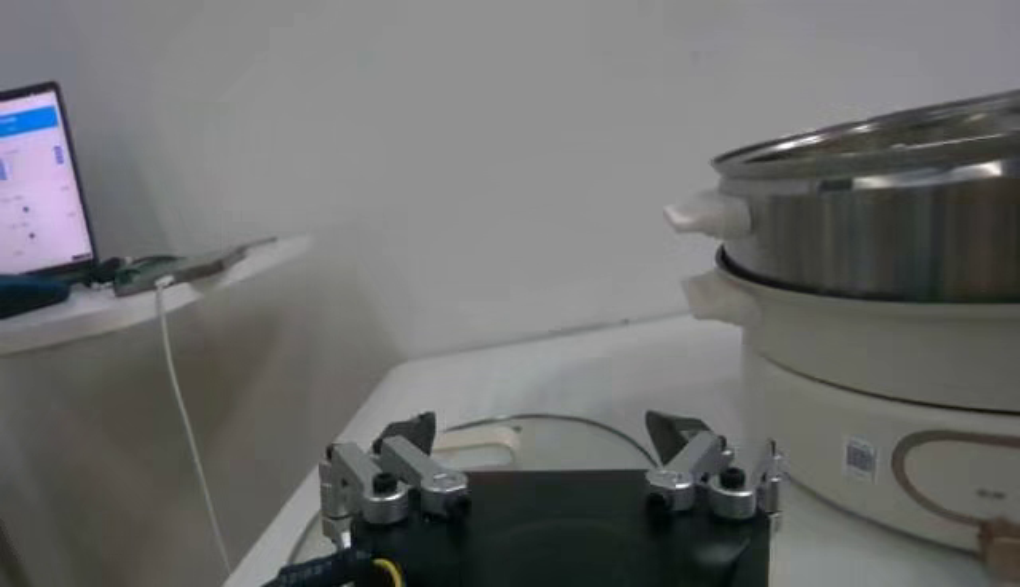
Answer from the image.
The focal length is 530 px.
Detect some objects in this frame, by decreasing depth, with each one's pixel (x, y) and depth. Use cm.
- laptop: [45, 230]; 65.7 cm
- white electric cooking pot: [944, 354]; 24.8 cm
- stainless steel steamer pot: [917, 204]; 23.5 cm

